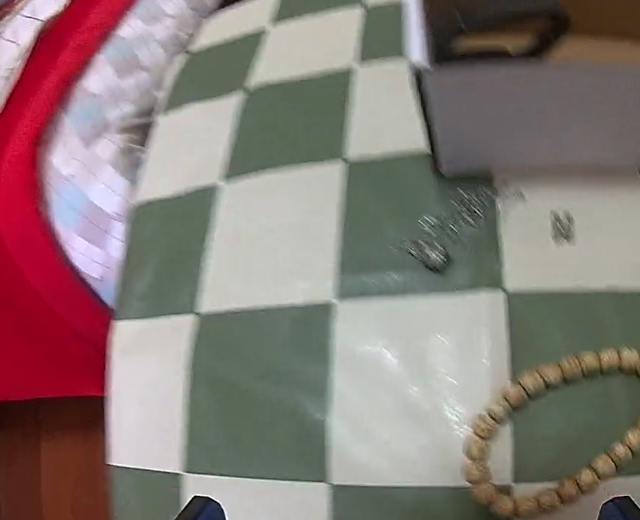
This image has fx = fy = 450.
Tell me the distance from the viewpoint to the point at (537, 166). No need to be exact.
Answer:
The camera is separated from the point at (537, 166) by 8in.
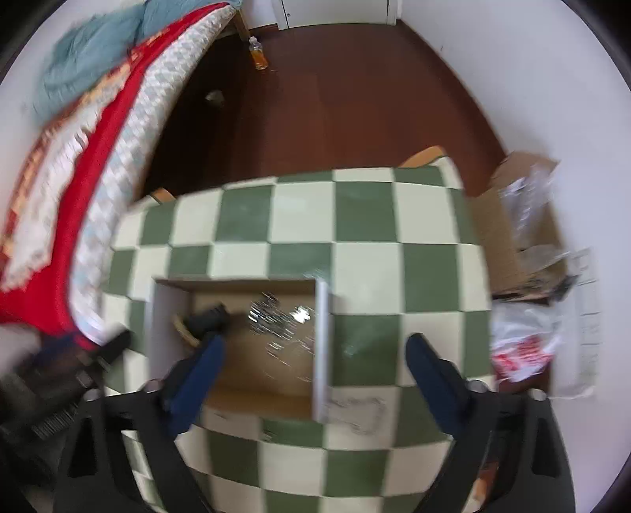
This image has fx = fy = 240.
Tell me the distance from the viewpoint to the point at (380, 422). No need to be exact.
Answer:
The camera is separated from the point at (380, 422) by 9in.
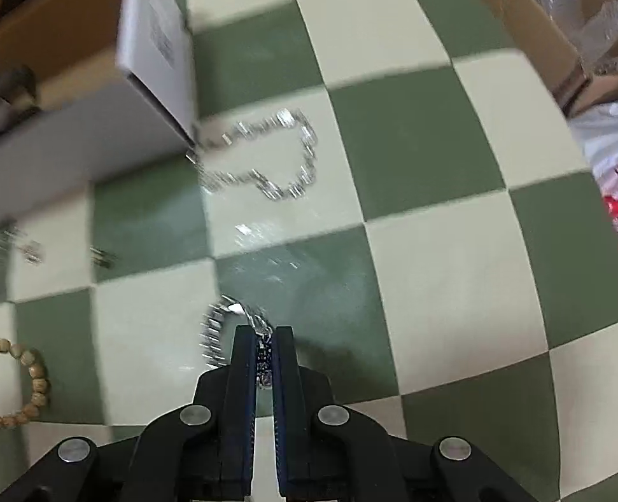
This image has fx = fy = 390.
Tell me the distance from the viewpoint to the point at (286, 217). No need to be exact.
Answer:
The camera is separated from the point at (286, 217) by 7in.
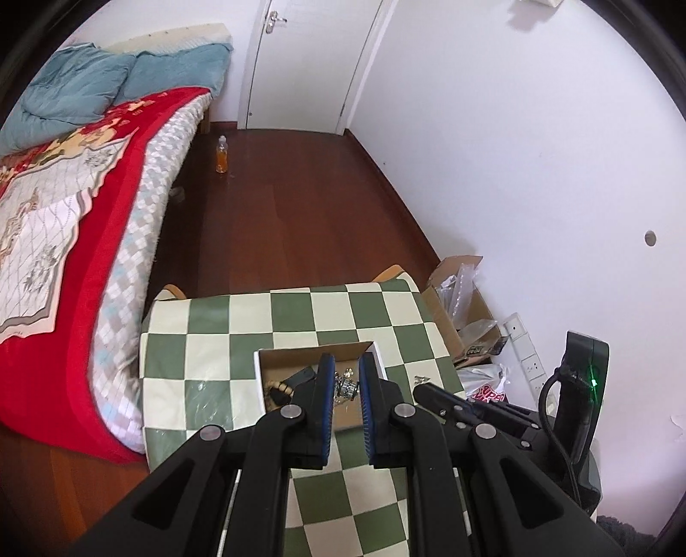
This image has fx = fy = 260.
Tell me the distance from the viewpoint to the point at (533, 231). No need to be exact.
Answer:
The camera is separated from the point at (533, 231) by 30in.
